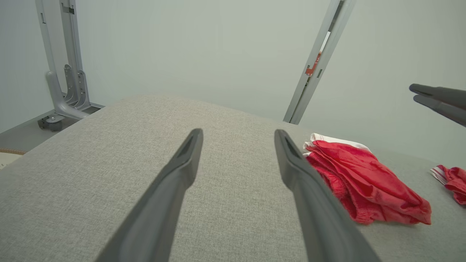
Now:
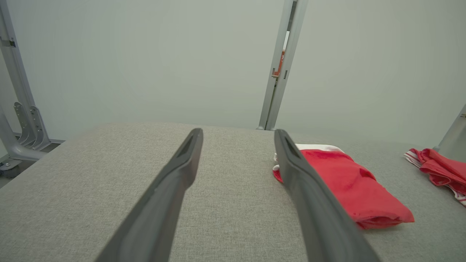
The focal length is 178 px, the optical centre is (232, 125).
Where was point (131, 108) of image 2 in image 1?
[166, 85]
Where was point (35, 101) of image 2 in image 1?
[82, 66]
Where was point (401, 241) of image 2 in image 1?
[415, 242]
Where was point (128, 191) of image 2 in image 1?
[170, 149]
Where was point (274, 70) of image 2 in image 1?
[309, 67]
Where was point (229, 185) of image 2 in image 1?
[258, 162]
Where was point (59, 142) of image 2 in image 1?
[99, 106]
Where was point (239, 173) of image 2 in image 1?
[267, 154]
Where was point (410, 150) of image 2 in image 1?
[438, 166]
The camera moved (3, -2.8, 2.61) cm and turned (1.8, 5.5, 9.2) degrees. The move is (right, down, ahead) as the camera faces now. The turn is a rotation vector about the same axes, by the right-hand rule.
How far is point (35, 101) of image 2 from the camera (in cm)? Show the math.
Match in image 1: (82, 66)
Lens distortion: too large to triangulate
Depth ~ 71.2 cm
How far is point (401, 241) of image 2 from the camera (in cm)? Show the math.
Match in image 1: (415, 242)
Lens distortion: too large to triangulate
Depth ~ 23.1 cm
